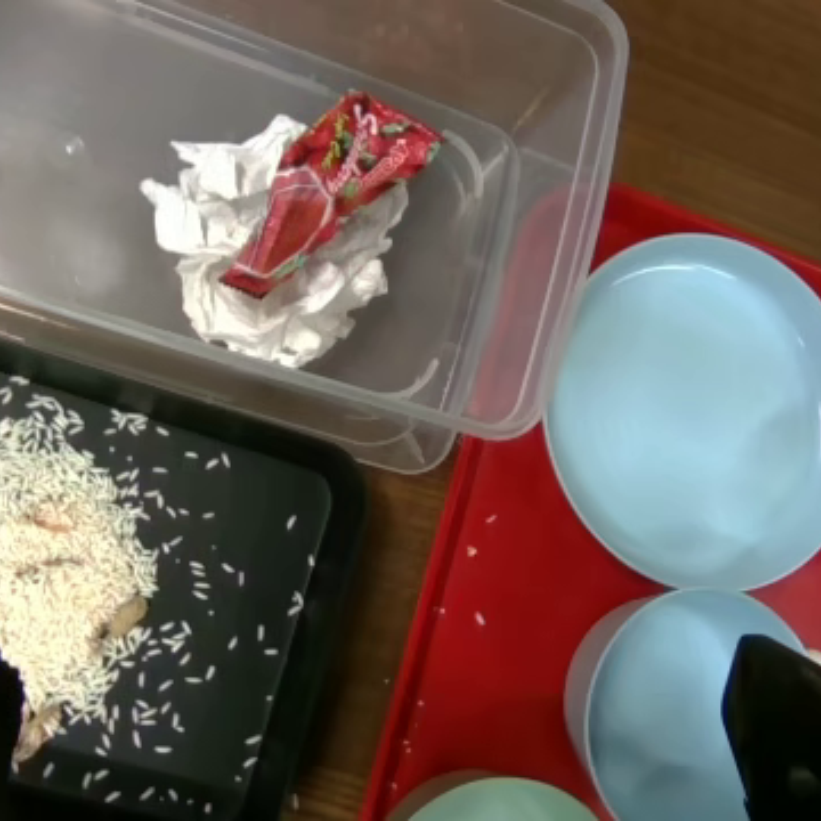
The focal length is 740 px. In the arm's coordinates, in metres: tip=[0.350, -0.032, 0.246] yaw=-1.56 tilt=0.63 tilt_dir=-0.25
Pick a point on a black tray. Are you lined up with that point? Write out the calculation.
Black tray: at (304, 616)
Where the gripper would land, going straight down: (267, 566)
Gap right in the image ≈ 0.018 m
Gap up in the image ≈ -0.022 m
Image right, in the arm's axes = (cos(yaw), sin(yaw)) = (cos(-1.56), sin(-1.56)) = (0.011, -1.000)
Image up, in the arm's axes = (-sin(yaw), cos(yaw)) = (1.000, 0.011)
Move = gap right × image right + gap up × image up = 0.018 × (0.011, -1.000) + (-0.022) × (1.000, 0.011) = (-0.022, -0.018) m
Goal = tip + move = (0.350, -0.032) + (-0.022, -0.018) = (0.328, -0.050) m
Length of the move = √((-0.022)² + (-0.018)²) = 0.028 m
Lined up (within 0.02 m)? 0.028 ≥ 0.02, so no
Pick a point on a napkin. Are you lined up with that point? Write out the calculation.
Napkin: at (210, 217)
Where the gripper would land, going straight down: (267, 566)
Gap right in the image ≈ -0.030 m
Gap up in the image ≈ 0.147 m
Image right, in the arm's axes = (cos(yaw), sin(yaw)) = (cos(-1.56), sin(-1.56)) = (0.011, -1.000)
Image up, in the arm's axes = (-sin(yaw), cos(yaw)) = (1.000, 0.011)
Move = gap right × image right + gap up × image up = -0.030 × (0.011, -1.000) + 0.147 × (1.000, 0.011) = (0.147, 0.032) m
Goal = tip + move = (0.350, -0.032) + (0.147, 0.032) = (0.497, 0.000) m
Length of the move = √(0.147² + 0.032²) = 0.150 m
Lined up (within 0.02 m)? 0.150 ≥ 0.02, so no
